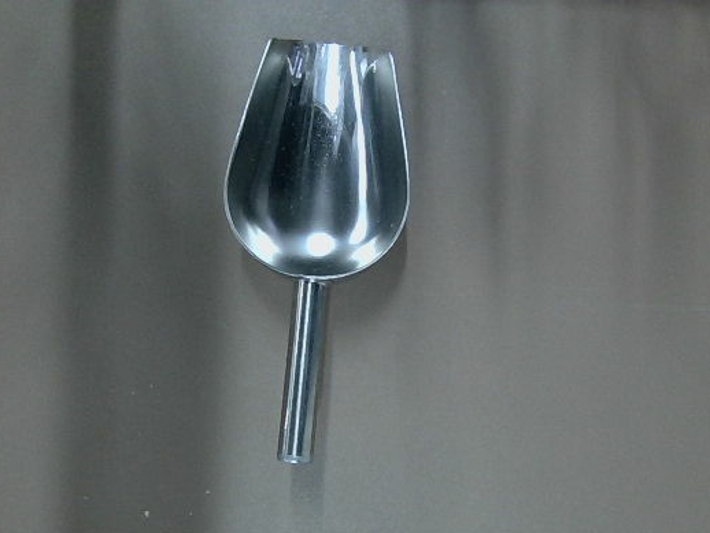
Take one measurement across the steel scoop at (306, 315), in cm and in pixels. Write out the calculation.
Actual span ~ 23.5 cm
Opposite edges: (294, 463), (329, 43)
Span in the image = sqrt((329 - 294)**2 + (463 - 43)**2) = 421 px
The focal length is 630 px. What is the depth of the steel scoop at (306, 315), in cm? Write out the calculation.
Distance = focal length * actual span / span in the image = 630 * 23.5 / 421 = 35.2 cm
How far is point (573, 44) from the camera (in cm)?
38.2
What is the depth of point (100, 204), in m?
0.367
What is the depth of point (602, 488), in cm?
38.6
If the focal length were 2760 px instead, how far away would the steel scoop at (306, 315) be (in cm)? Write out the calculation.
Distance = focal length * actual span / span in the image = 2760 * 23.5 / 421 = 154.1 cm
